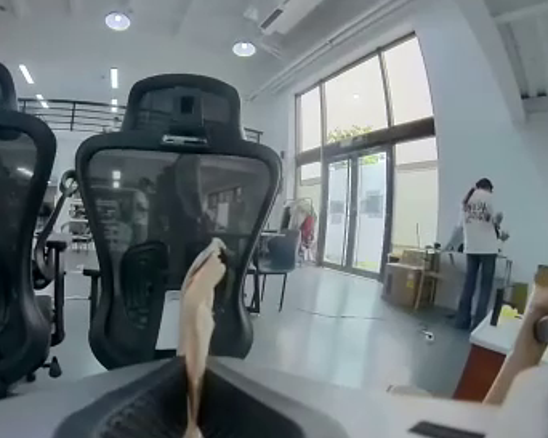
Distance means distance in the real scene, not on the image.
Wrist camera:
the spot at (173, 109) ↔ the spot at (350, 141) distance = 4.90 m.
the spot at (173, 109) distance from lens = 0.47 m.
sensor-to-spot at (34, 95) distance = 3.38 m.
lens-to-spot at (300, 119) distance = 5.98 m.
3D dist the spot at (85, 305) to the spot at (167, 186) = 1.90 m.
the spot at (93, 28) vs the spot at (167, 186) farther = The spot at (93, 28).
depth to the spot at (85, 305) = 1.58 m.
